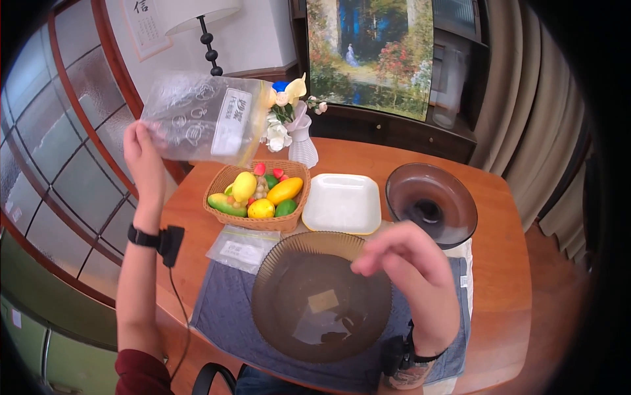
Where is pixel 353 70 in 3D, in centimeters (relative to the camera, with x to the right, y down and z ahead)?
(27.7, -60.0, 72.2)

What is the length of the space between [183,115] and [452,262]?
0.634m

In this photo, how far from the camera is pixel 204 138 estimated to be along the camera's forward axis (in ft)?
0.936

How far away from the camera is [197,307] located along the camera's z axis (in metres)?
0.414

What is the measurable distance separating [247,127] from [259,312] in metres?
0.326

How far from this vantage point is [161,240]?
257 mm

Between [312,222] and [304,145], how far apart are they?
9.76 inches

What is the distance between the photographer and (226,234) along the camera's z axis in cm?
52.8

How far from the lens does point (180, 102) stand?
228 millimetres

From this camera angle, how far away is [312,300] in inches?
15.63

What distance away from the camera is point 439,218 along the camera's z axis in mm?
397

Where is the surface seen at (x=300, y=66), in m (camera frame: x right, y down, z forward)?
(0.043, -0.705, 0.853)

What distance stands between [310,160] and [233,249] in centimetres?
36.1

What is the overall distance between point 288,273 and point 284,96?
1.350ft

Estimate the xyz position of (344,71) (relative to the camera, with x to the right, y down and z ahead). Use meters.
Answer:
(0.238, -0.605, 0.747)

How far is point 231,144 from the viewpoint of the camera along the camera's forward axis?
0.309 m

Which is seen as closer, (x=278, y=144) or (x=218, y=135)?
(x=218, y=135)

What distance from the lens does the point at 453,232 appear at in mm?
360

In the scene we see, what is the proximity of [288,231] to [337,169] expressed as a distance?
0.270 meters
